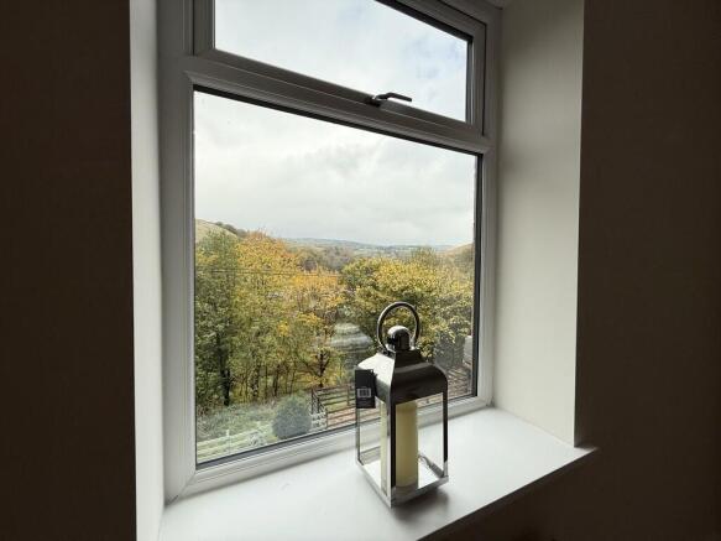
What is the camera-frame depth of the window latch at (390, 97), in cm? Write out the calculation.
Edges: (369, 100), (411, 97)
Actual size parallel to the image plane ≈ 13.8 cm
Size in the image = √((411 − 369)² + (100 − 97)²) = 42 px
Focal length ≈ 290 px
Depth = focal length × actual size / size in the image = 290 × 13.8 / 42 = 95.3 cm
